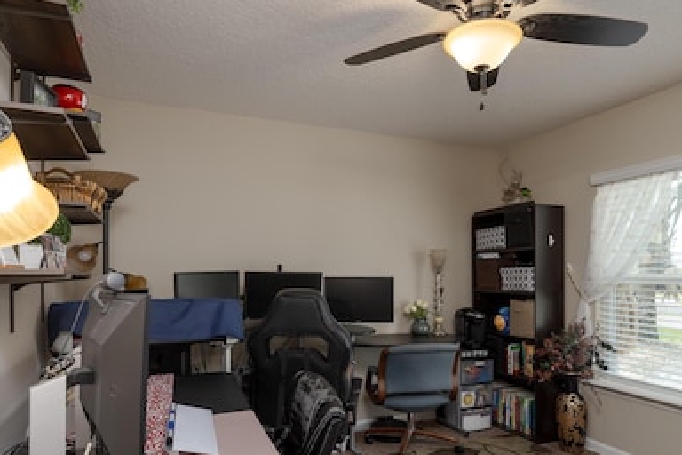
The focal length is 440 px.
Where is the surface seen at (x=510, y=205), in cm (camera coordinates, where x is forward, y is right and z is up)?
(381, 148, 17)

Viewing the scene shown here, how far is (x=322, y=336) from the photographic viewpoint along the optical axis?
2402 mm

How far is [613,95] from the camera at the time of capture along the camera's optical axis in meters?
3.11

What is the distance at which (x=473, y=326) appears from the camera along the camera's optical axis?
3813 millimetres

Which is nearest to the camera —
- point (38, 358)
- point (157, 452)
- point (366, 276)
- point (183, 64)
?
point (157, 452)

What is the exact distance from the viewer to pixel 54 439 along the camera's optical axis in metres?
0.75

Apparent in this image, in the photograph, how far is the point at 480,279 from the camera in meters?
4.08

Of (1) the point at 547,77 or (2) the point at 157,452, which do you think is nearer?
(2) the point at 157,452

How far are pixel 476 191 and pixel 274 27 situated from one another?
2.73 meters

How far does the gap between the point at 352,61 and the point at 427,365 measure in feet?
6.67

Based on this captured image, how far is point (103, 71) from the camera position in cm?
284

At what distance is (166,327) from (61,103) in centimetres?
131

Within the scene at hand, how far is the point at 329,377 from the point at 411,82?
6.32ft

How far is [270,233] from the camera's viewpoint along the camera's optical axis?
358cm

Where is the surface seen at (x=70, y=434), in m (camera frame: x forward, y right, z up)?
(1.30, -0.83, -0.64)

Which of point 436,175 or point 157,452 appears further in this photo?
point 436,175

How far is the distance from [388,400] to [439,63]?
87.8 inches

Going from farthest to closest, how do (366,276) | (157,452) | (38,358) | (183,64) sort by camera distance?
(366,276), (183,64), (38,358), (157,452)

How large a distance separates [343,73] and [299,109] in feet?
2.28

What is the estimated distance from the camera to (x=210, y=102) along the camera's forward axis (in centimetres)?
331

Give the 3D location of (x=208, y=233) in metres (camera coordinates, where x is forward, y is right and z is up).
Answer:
(3.41, -1.02, -0.07)

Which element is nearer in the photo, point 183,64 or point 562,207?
point 183,64

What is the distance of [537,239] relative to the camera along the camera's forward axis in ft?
11.5
